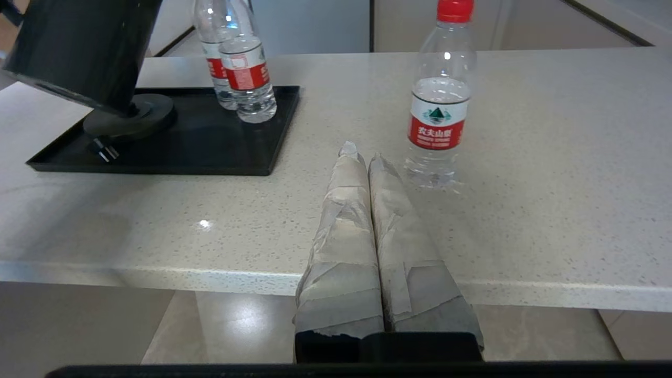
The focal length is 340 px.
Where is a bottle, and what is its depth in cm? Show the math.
Position in the image: (447, 56)
Edges: (413, 88), (470, 96)
Span in the image = √((470 − 413)² + (96 − 88)²) = 58 px
Physical span ≈ 5.8 cm
Depth = focal length × physical span ÷ span in the image = 340 × 5.8 ÷ 58 = 34.0 cm
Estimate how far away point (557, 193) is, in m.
0.402
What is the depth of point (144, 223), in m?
0.394
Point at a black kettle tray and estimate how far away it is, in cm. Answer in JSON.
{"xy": [211, 145], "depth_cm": 50.3}
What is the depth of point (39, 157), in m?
0.496
